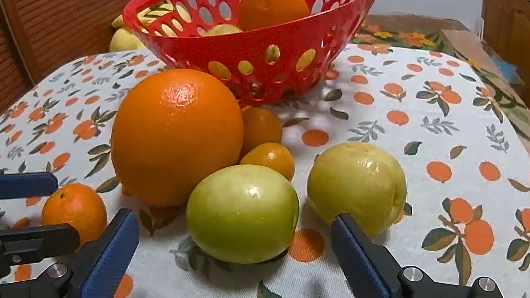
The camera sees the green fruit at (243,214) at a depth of 12.1 centimeters.
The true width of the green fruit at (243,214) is 5.5 centimeters.
